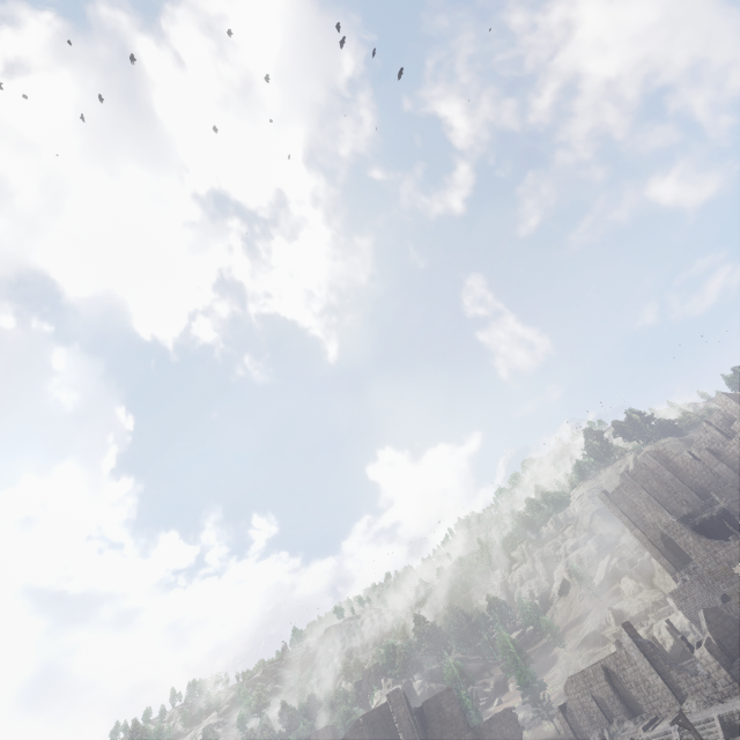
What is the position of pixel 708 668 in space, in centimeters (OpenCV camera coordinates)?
(2599, 2297, 2844)

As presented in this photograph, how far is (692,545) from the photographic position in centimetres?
3778

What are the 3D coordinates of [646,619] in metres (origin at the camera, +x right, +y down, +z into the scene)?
(47.99, 43.18, 64.12)

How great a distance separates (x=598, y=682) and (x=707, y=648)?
12636mm

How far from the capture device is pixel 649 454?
4916cm

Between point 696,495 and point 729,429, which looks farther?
point 729,429

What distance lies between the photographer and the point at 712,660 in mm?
28172

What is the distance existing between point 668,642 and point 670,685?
30.8 m

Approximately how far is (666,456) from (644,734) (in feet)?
98.5

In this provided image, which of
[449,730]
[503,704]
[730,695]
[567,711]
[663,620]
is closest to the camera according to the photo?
[730,695]

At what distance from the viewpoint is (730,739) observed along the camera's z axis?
24359mm

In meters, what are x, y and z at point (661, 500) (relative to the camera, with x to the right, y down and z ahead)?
(38.17, 17.01, 48.38)

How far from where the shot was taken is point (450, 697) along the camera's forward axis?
153ft

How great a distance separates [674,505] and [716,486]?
5516 millimetres

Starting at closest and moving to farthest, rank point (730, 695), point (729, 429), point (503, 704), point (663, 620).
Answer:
point (730, 695)
point (729, 429)
point (663, 620)
point (503, 704)

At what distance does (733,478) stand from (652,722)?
2666 cm

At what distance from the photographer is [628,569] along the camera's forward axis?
78875 mm

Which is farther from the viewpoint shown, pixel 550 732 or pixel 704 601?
pixel 550 732

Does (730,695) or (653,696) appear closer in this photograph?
(730,695)

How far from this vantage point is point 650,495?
161ft

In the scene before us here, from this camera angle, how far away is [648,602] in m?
65.5

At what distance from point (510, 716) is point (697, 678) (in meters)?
25.4

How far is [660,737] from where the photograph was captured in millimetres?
28516
